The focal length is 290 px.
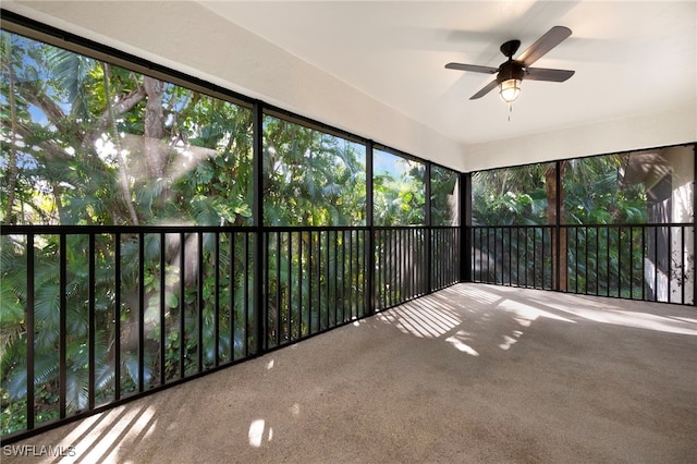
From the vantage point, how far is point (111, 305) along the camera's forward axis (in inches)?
96.1

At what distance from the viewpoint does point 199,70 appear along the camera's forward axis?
71.5 inches

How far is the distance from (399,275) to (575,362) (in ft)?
6.44

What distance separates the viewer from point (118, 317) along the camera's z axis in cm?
151

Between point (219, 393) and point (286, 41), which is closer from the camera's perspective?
point (219, 393)

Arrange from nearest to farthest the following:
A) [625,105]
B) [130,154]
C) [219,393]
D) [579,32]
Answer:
[219,393]
[579,32]
[130,154]
[625,105]

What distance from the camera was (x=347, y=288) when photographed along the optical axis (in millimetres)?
3309

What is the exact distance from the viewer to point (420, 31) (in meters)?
2.05

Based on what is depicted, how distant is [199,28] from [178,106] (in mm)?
1403

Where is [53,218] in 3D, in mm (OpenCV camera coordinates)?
(-2230, -103, 2170)

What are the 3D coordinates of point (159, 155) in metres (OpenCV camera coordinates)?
(-1.81, -0.73, 2.74)

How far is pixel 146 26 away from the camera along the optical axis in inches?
63.1

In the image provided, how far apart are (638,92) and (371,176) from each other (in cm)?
290

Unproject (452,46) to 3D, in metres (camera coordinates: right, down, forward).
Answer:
(0.81, -1.44, 2.23)

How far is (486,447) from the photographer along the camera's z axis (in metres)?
1.21

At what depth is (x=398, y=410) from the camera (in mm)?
1451

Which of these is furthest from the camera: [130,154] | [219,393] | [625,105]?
[625,105]

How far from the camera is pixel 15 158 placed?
80.4 inches

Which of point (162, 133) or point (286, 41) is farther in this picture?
point (162, 133)

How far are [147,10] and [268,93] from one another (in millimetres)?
783

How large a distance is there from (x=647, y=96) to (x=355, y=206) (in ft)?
11.6

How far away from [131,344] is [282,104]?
2.54 metres

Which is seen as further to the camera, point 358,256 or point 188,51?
point 358,256
